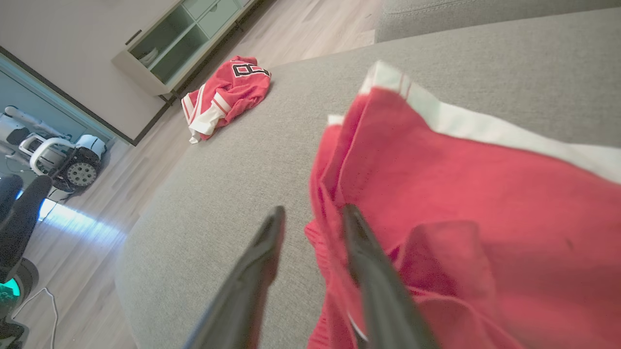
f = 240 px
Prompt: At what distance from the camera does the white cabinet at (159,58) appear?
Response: 172.3 cm

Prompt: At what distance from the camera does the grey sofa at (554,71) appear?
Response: 16.0 cm

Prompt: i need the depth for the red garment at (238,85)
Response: 40.3 cm

